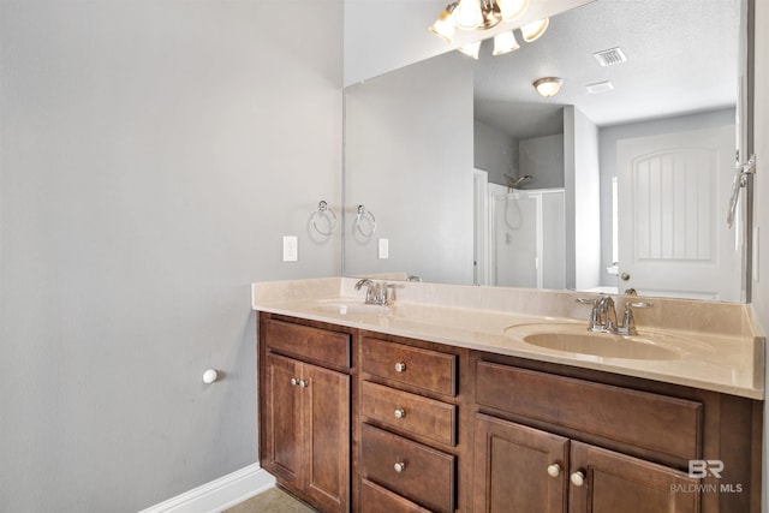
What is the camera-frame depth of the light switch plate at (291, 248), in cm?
214.6
